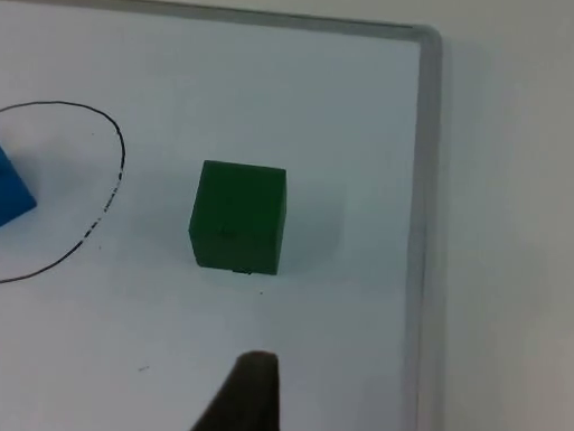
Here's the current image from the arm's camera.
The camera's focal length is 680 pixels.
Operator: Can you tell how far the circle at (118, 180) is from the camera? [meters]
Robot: 0.459 m
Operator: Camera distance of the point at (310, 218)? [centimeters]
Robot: 44.1 cm
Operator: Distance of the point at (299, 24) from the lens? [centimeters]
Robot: 52.8 cm
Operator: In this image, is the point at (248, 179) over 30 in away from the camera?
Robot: No
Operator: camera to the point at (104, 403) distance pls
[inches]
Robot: 15.1 in
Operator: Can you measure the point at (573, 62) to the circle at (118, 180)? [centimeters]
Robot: 34.3 cm
